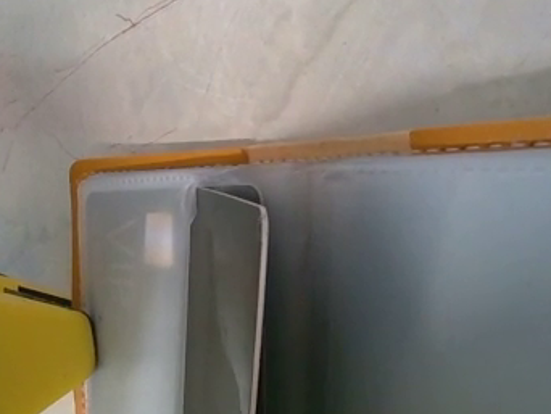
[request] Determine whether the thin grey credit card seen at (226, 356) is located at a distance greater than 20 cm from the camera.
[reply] no
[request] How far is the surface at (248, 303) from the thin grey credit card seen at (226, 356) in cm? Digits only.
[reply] 1.3
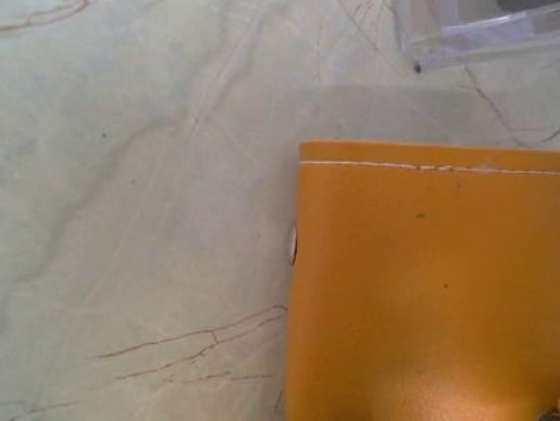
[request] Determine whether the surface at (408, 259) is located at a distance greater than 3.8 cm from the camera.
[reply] yes
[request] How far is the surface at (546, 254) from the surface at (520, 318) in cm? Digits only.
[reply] 1.2
